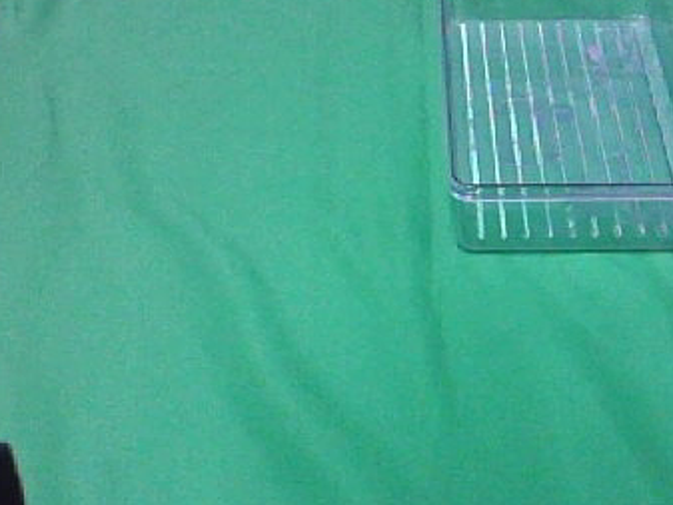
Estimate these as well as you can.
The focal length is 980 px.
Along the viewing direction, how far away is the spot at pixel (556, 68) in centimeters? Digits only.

53.4

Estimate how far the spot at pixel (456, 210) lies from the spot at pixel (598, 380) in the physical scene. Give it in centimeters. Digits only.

10.0

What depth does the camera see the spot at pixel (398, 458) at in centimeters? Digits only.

39.0

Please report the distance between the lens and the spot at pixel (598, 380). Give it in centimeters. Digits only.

40.8

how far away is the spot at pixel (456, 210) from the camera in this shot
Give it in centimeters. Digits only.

44.9

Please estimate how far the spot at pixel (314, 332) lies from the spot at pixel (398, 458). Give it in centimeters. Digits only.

7.0

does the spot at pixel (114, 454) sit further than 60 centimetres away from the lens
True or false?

false

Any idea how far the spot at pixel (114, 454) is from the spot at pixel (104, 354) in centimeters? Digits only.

4.8

